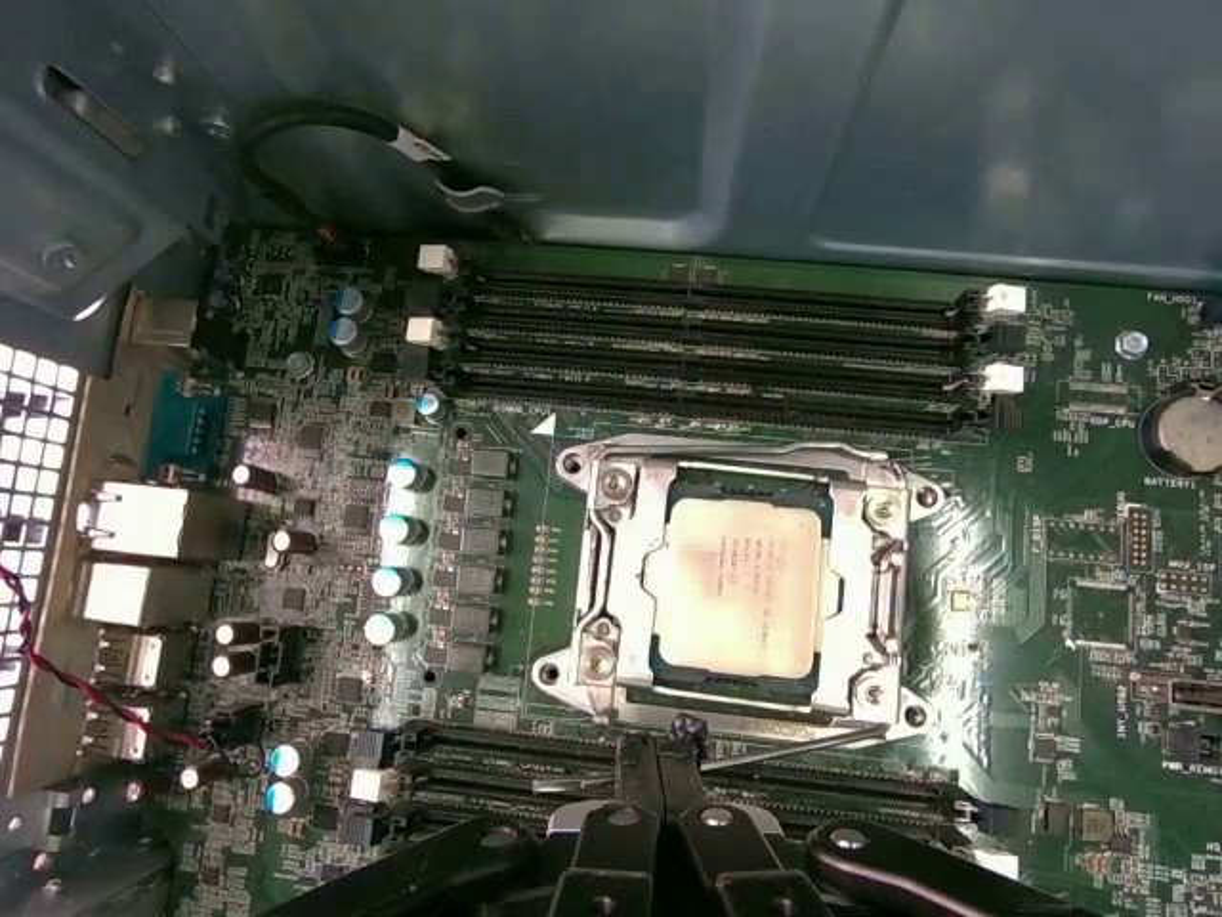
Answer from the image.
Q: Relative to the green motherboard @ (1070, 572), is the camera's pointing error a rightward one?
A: No
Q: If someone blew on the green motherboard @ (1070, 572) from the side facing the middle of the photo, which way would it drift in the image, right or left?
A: Right
